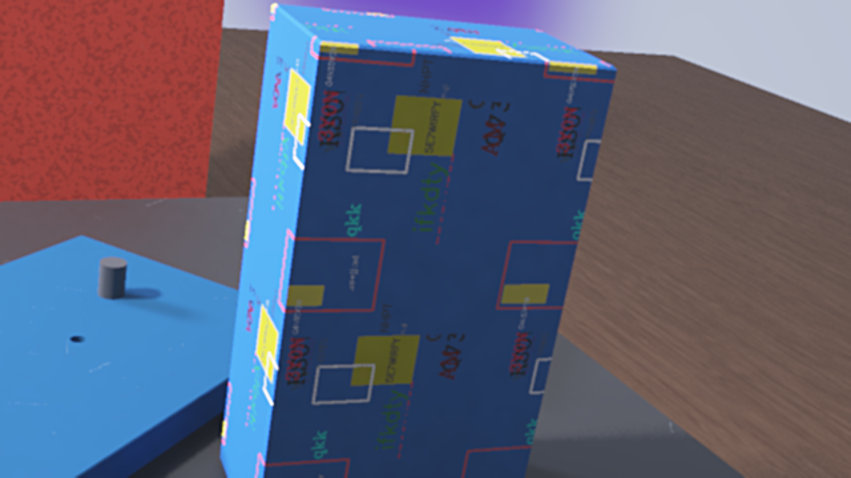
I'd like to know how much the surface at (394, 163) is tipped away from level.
90°

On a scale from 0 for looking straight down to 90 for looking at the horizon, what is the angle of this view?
70°

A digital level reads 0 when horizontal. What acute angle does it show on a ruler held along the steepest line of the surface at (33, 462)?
0°

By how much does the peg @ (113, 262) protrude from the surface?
0.014 m

